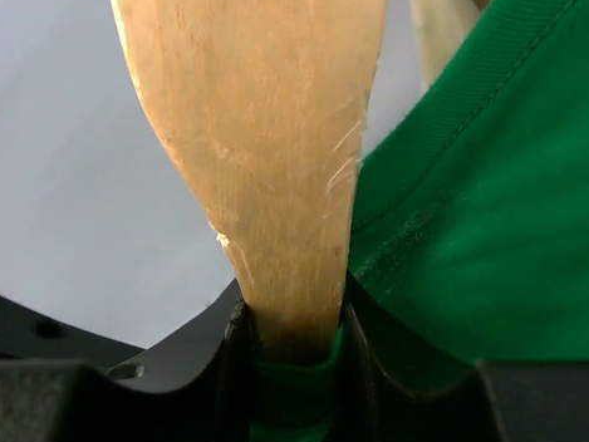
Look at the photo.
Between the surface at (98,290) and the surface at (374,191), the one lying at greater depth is the surface at (98,290).
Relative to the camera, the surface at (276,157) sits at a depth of 8 centimeters.
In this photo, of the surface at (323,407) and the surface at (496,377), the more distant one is the surface at (323,407).
